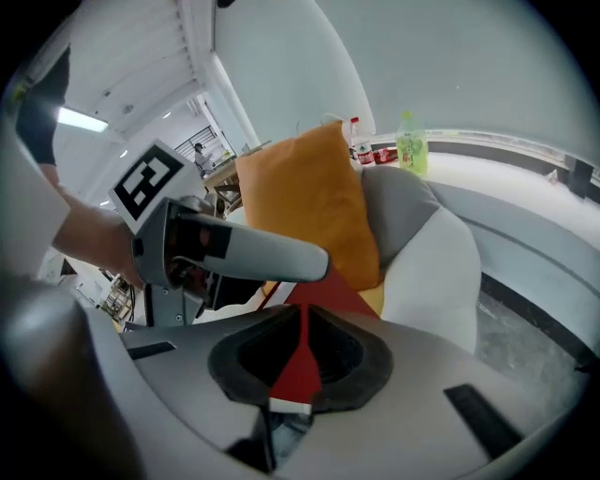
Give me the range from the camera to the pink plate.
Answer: There isn't a pink plate in this view.
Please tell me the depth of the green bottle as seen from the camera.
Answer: 320 mm
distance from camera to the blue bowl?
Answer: I can't see the blue bowl here.
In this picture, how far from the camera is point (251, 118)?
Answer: 1560 mm
